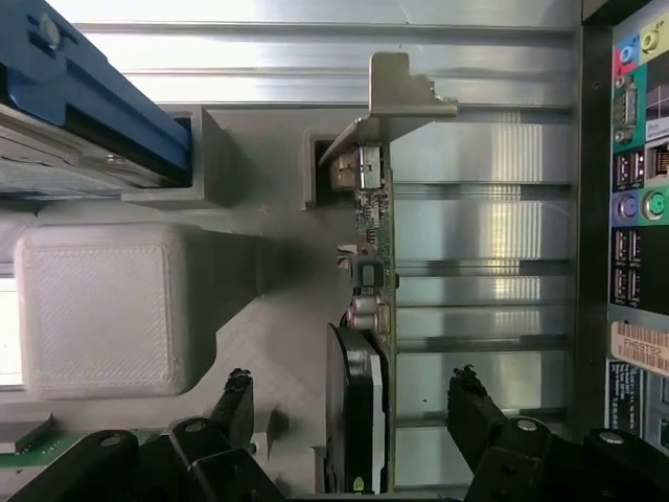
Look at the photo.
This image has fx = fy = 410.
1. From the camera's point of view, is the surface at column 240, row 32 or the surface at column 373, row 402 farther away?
surface at column 240, row 32
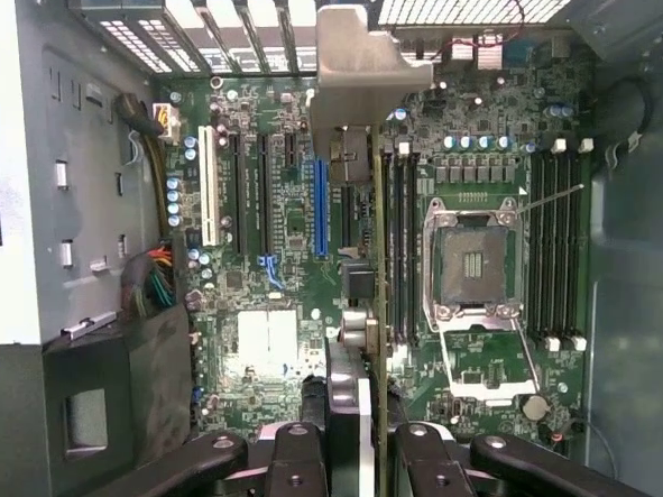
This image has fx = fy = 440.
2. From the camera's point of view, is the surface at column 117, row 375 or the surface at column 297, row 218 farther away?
surface at column 297, row 218
